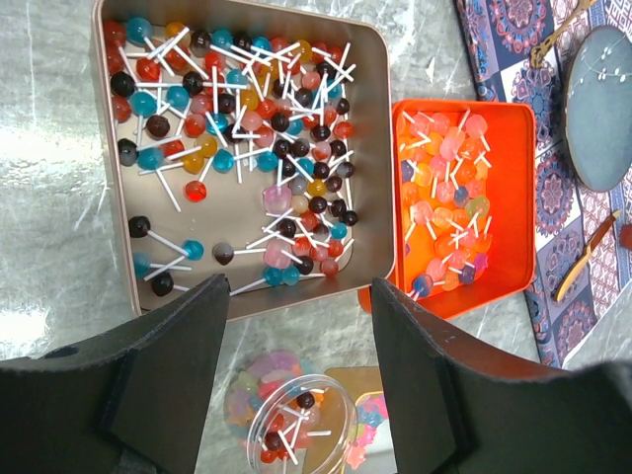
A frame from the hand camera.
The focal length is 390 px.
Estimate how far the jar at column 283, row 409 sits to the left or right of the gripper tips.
1.6 cm to the left

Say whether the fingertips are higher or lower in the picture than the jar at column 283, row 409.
higher

